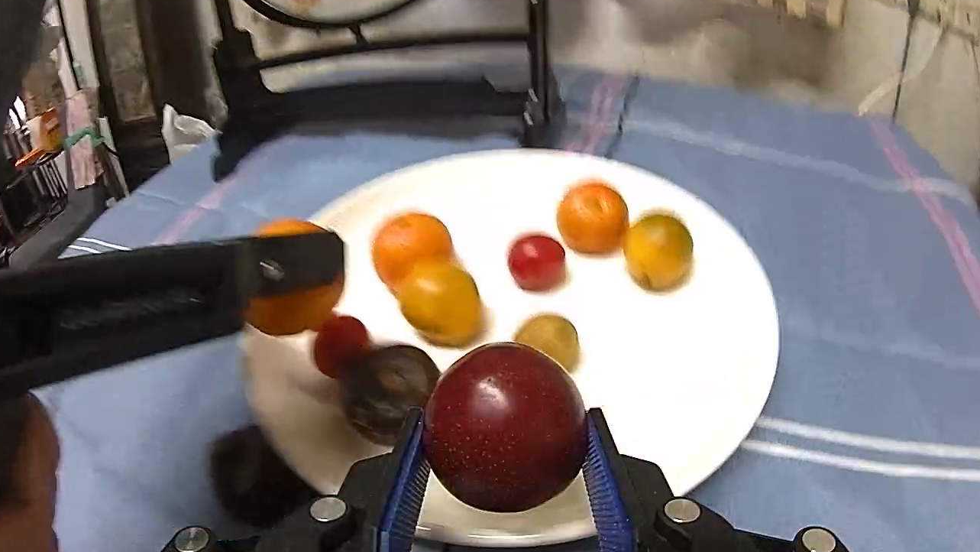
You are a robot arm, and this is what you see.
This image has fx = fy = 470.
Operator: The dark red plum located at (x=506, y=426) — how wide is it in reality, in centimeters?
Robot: Probably around 3.8 centimeters.
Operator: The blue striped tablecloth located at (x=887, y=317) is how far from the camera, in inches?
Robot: The camera is 8.7 inches from the blue striped tablecloth located at (x=887, y=317).
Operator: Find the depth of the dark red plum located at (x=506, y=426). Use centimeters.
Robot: 10.0 centimeters or so.
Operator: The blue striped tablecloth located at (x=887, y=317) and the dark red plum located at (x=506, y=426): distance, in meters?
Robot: My estimate is 0.265 meters.
